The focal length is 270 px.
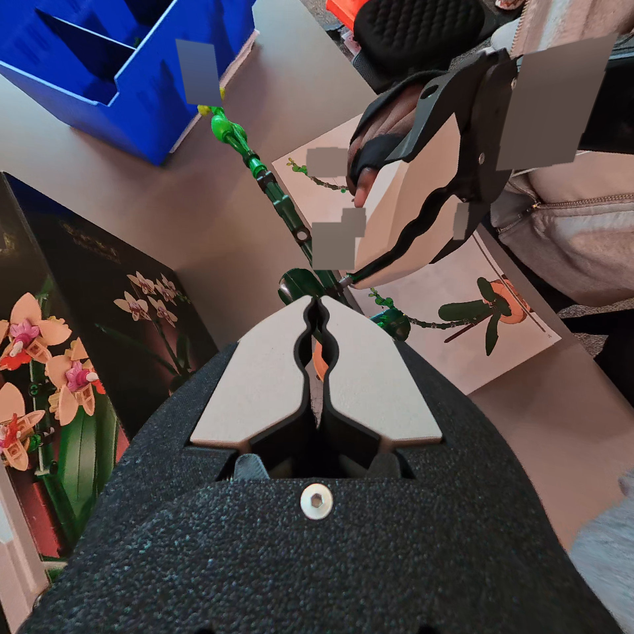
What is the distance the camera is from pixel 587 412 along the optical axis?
0.991 ft

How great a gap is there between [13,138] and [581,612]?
695 millimetres

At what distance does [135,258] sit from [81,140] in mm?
292

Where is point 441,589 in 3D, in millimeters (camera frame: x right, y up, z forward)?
(19, -41, 40)

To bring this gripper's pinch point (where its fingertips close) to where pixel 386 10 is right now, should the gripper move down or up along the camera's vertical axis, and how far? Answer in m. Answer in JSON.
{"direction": "up", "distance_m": 0.434}

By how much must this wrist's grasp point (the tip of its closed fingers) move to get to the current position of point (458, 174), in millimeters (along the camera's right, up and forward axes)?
(85, 77, 16)

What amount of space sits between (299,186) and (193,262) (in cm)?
17.8

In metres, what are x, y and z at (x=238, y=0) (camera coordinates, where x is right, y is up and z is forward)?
(-0.104, 0.422, 0.354)

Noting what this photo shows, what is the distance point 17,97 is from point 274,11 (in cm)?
42.4

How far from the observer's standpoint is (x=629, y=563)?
228 mm

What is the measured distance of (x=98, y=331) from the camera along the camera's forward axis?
16.3cm

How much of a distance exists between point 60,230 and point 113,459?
0.159 metres

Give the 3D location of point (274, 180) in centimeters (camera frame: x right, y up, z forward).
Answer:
(-2.1, 6.8, 13.2)

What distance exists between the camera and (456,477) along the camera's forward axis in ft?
0.185

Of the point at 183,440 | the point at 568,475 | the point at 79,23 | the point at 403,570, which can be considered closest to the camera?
the point at 403,570

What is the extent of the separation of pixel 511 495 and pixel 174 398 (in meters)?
0.083

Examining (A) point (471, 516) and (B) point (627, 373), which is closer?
(A) point (471, 516)

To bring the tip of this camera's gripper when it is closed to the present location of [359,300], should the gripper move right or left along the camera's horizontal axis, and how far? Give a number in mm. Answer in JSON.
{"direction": "right", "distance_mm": 54}

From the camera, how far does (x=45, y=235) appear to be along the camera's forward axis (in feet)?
0.554

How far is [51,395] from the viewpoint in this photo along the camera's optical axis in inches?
5.64

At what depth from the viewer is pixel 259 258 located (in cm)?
35.4

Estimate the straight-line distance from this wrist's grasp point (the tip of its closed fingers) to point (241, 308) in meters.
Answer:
0.223

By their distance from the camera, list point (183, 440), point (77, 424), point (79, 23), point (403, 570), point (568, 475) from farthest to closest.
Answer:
point (79, 23) → point (568, 475) → point (77, 424) → point (183, 440) → point (403, 570)

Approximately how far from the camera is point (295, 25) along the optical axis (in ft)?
1.355

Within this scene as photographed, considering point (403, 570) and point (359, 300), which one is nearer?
point (403, 570)

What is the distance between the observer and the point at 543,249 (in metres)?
0.334

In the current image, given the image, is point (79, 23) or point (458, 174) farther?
point (79, 23)
